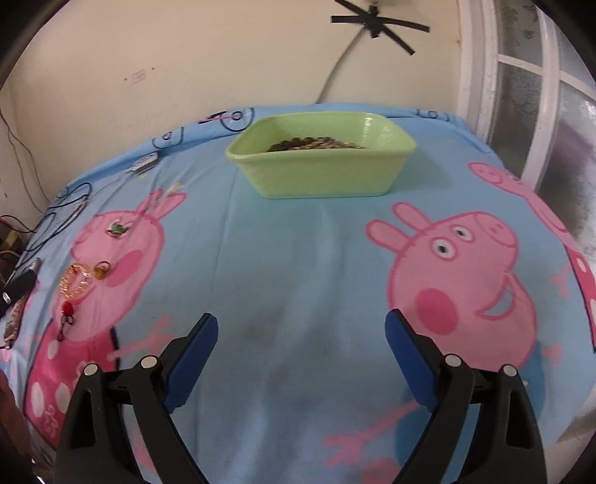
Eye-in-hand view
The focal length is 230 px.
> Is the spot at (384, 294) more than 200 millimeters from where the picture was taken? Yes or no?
No
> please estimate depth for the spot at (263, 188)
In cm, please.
Approx. 20.4 centimeters
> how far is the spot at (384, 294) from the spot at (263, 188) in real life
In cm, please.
Approx. 14.0 centimeters
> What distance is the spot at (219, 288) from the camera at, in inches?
Approx. 5.9 inches
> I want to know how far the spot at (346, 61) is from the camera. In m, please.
Approx. 0.337 meters
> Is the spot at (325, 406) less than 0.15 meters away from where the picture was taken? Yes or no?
Yes
